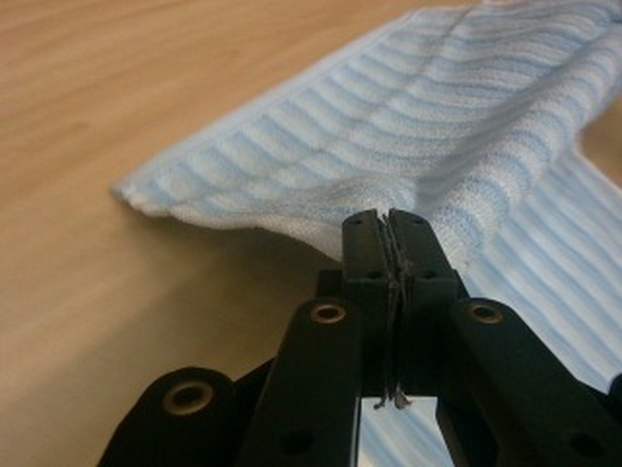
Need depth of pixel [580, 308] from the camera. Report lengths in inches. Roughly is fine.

9 inches, roughly.

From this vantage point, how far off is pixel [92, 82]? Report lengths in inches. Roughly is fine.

Pixel [92, 82] sits about 9 inches away.

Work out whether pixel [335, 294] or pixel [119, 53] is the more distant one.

The farther one is pixel [119, 53].

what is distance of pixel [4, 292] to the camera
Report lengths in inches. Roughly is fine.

7 inches.

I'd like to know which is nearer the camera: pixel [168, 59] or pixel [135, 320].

It's pixel [135, 320].

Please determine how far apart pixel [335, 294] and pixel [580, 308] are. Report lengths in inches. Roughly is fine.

They're about 8 inches apart.

